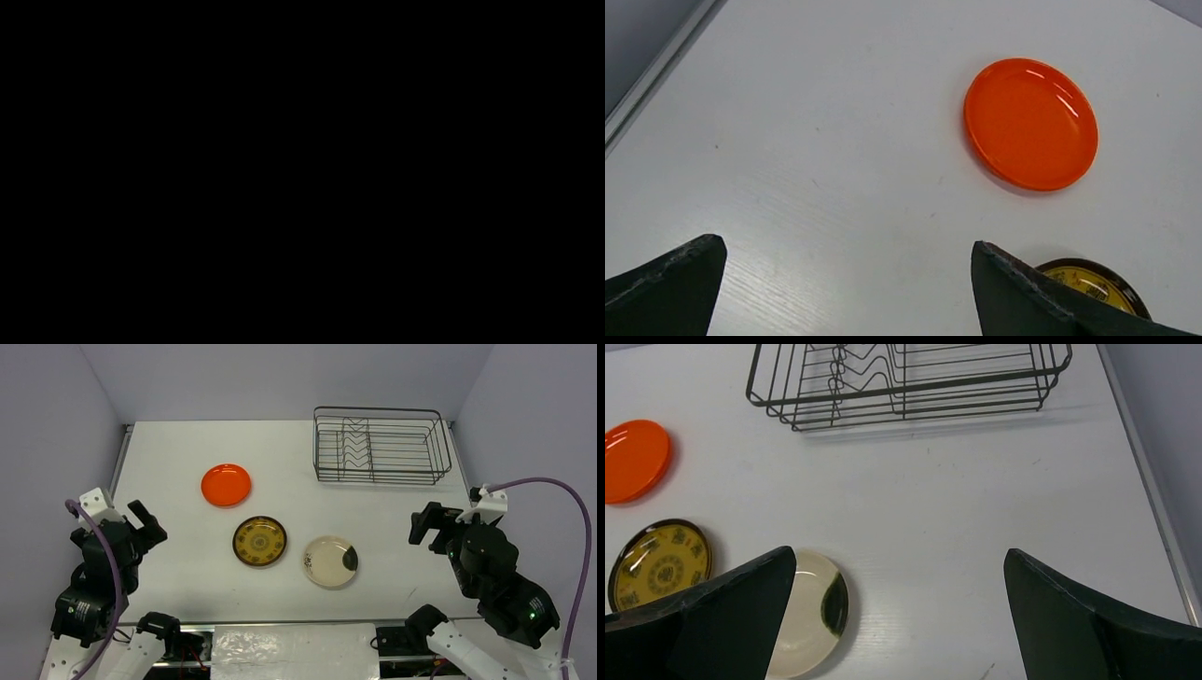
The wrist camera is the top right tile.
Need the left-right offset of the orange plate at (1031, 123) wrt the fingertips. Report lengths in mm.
Right: 183 mm
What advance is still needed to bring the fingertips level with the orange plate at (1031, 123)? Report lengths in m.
Around 0.291 m
